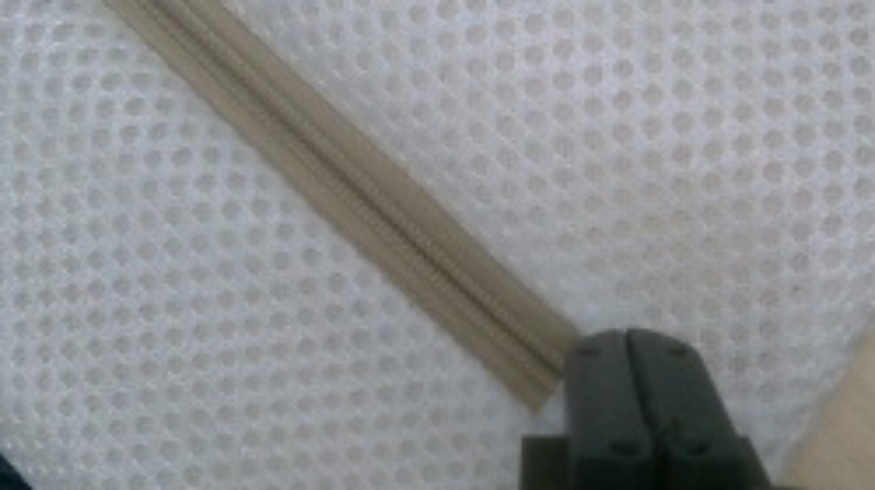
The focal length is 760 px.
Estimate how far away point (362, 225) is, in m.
0.096
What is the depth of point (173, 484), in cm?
9.7
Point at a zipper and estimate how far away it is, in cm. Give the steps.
Location: (323, 159)
Edge pixels: (279, 169), (333, 110)
Apparent span = √((333 − 279)² + (169 − 110)²) = 80 px
True span ≈ 1.0 cm
Distance from the camera = focal length × true span ÷ apparent span = 760 × 1.0 ÷ 80 = 9.5 cm
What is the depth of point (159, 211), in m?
0.098
